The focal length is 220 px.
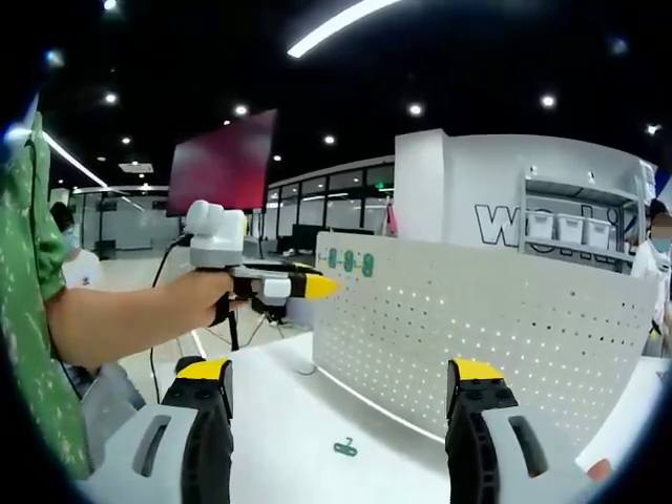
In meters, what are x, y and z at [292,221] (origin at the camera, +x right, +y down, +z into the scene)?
(-1.165, -0.967, 5.344)

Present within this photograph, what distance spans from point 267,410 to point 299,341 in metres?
0.34

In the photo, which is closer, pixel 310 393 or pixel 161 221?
pixel 310 393

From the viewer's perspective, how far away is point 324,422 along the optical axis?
14.31 inches

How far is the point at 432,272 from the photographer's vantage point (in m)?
0.33

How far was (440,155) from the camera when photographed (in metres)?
2.28

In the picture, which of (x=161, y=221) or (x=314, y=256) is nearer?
(x=314, y=256)

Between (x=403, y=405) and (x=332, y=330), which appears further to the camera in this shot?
(x=332, y=330)

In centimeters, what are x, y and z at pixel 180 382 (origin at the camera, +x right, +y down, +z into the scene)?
(-7.1, 5.4, 6.8)

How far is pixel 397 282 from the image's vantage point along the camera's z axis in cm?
37.6

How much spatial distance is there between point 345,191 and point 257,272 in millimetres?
4408

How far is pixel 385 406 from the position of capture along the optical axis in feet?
1.29

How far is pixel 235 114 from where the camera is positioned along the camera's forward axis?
8.751 ft

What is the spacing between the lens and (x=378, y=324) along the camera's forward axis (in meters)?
0.41

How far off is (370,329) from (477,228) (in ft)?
8.10

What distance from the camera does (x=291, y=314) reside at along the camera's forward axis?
2623 mm

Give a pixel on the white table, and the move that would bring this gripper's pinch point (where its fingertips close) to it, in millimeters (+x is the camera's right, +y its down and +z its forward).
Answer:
(284,420), offset (-124, 271, 227)

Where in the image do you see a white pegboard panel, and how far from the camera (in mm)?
[473,315], 277 mm

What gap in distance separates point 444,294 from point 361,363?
244 mm
